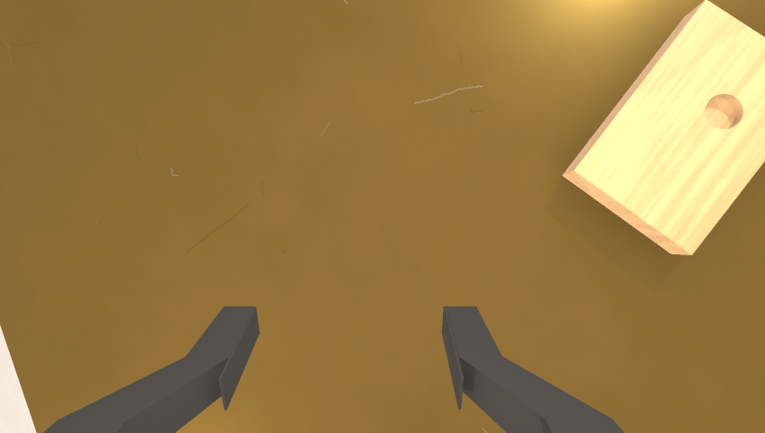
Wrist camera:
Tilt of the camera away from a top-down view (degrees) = 5
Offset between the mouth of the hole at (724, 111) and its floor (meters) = 0.005
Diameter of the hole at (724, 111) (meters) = 0.016
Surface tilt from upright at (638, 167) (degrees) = 90
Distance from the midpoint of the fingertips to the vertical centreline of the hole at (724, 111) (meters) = 0.183
